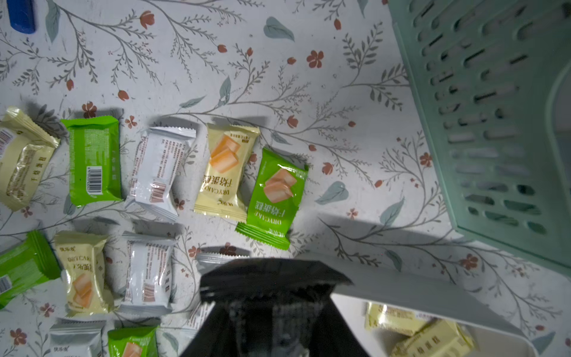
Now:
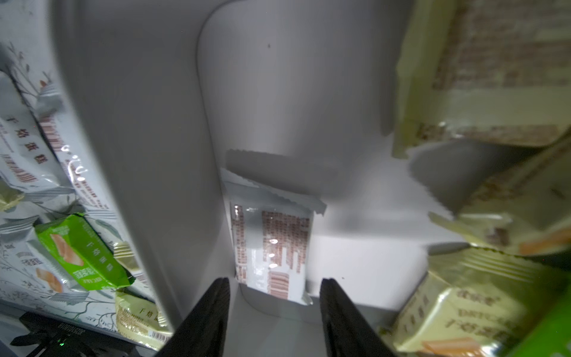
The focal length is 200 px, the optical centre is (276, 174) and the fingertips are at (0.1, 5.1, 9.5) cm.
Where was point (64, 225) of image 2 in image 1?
[149, 336]
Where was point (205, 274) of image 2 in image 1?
out of view
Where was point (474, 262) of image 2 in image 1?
out of view
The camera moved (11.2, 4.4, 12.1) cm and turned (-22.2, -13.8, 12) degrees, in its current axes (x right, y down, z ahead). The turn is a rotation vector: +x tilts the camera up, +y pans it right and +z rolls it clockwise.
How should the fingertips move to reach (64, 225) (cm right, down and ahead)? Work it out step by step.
Same point in image 1: (149, 336)
Lens distortion: small
Corrected for the turn = (149, 336) rotated by (22.2, 13.8, -12) degrees = (245, 238)
Parallax in x = 245 - 64 = 181 px
Pixels from centre = 245 - 276 = -31 px
Depth = (focal length × move right - pixels from centre × move ahead) / parallax = (200 × 11.2 - (-31) × 12.1) / 181 = (2240 - (-375.1)) / 181 = 2615.1 / 181 = 14.4 cm
Right of the camera ≈ -15.3 cm
Down from the camera ≈ 3.5 cm
Offset = (right, down, depth) - fingertips = (-15.3, 3.5, 14.4) - (0.1, 5.1, 9.5) = (-15.4, -1.6, 4.9) cm
If I closed now, would that point be between the fingertips? no
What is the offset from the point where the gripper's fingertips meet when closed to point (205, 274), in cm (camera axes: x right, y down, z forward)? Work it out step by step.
Same point in image 1: out of view, so can't triangulate
Depth by eye ≈ 10.2 cm
Right of the camera ≈ -3.6 cm
Down from the camera ≈ 4.7 cm
Offset = (right, down, depth) - fingertips = (-3.6, 4.7, 10.2) - (0.1, 5.1, 9.5) = (-3.7, -0.4, 0.7) cm
If I closed now, would that point be between the fingertips? maybe
